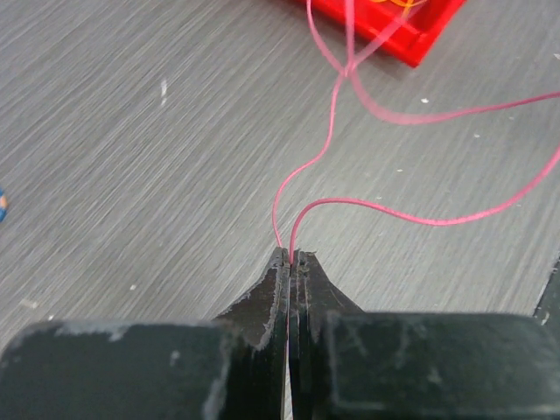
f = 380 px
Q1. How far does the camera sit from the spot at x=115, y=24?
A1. I'd estimate 13.0 in.

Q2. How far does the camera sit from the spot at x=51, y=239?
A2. I'd estimate 11.0 in.

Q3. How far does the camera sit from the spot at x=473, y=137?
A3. I'd estimate 14.1 in.

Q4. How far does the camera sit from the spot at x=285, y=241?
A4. I'd estimate 12.0 in.

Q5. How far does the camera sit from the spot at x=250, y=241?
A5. I'd estimate 11.9 in.

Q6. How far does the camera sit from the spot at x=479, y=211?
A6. I'd estimate 13.3 in.

